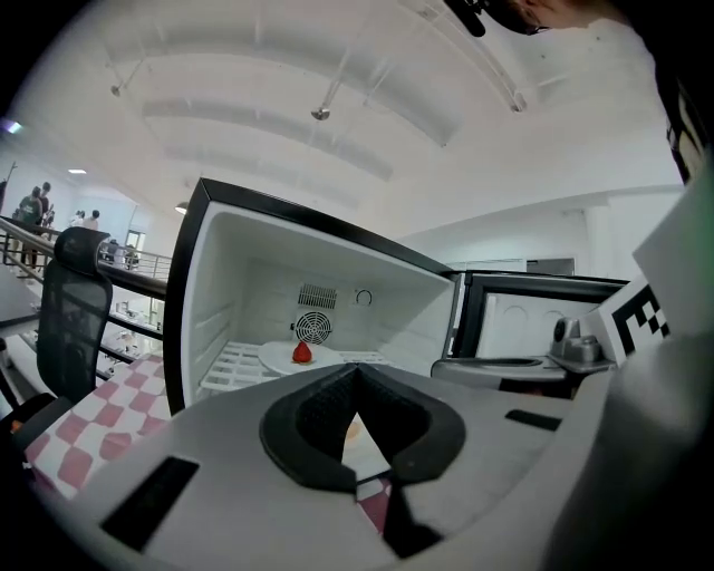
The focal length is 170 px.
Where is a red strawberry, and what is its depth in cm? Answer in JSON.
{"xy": [301, 356], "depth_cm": 26.8}
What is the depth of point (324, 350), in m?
0.34
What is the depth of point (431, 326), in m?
0.30
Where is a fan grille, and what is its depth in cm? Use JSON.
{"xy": [314, 328], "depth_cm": 36.1}
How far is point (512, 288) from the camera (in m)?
0.20
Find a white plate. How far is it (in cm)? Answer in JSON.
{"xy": [276, 354], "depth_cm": 27.5}
